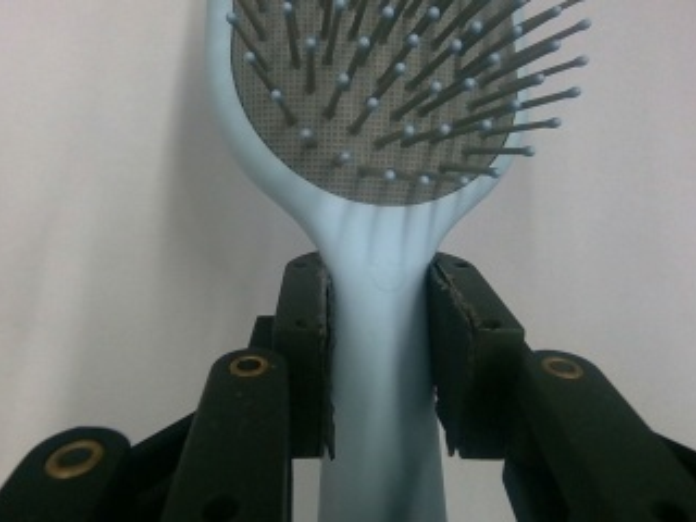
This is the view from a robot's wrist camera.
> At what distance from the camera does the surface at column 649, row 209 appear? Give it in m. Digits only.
0.167
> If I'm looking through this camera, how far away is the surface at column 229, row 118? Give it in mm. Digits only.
90
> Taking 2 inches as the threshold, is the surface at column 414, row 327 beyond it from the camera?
yes
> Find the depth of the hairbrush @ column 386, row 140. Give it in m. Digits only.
0.091
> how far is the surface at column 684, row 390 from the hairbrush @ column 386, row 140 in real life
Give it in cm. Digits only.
13.6
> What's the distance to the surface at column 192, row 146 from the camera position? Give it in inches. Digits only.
6.5
